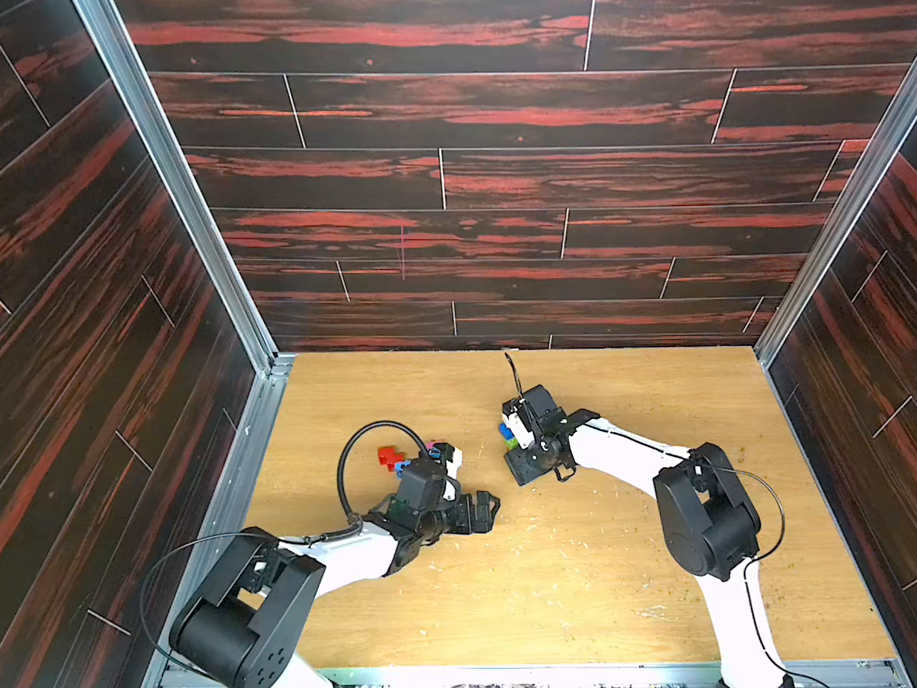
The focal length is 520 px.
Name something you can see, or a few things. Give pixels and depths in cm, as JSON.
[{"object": "small red lego brick", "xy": [385, 454], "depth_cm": 104.5}]
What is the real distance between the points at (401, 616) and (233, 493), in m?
0.437
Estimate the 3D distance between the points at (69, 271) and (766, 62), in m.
1.025
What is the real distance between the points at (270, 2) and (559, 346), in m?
0.798
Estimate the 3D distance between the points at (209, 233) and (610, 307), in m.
0.814
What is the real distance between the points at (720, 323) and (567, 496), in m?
0.557
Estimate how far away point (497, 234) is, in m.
0.999
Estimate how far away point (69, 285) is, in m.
0.691
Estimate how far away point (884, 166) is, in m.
0.877
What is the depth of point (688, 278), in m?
1.090
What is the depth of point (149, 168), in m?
0.859
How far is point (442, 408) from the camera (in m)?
1.143
